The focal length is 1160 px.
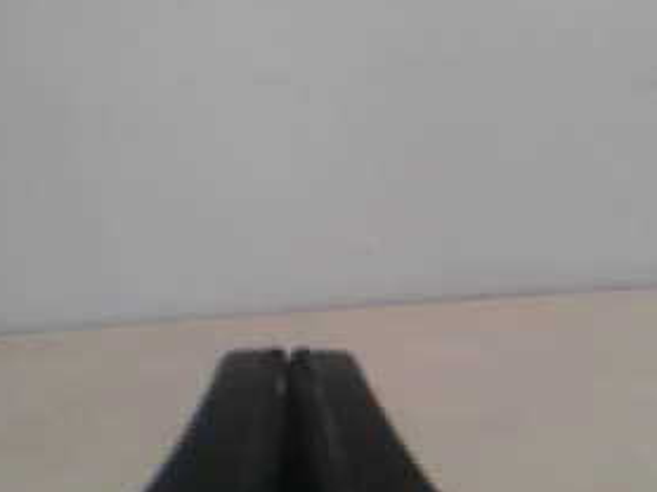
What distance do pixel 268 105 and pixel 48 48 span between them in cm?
12.4

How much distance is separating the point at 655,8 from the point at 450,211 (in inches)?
6.22

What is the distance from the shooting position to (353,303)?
2.305 feet

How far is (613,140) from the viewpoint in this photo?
644 millimetres

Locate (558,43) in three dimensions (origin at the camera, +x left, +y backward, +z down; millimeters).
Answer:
(-123, -617, -108)

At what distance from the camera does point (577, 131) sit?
0.64m

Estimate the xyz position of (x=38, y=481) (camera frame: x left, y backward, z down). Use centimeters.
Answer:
(14.3, -58.5, 11.5)

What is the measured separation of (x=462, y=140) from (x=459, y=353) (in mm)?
117

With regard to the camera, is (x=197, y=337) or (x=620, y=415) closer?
(x=620, y=415)

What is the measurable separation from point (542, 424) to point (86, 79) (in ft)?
0.98

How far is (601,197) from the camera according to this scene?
660 mm

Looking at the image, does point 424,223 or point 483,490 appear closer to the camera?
point 483,490

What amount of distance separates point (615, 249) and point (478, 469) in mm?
185

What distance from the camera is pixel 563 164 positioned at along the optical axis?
0.65 metres

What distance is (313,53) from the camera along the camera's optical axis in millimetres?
623

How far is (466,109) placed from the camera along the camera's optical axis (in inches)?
25.04

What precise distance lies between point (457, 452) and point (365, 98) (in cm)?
19.5

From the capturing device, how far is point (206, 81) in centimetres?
63.2

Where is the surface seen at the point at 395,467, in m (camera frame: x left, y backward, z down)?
(-0.005, -0.090, 0.017)

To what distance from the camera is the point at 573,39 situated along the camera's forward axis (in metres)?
0.62
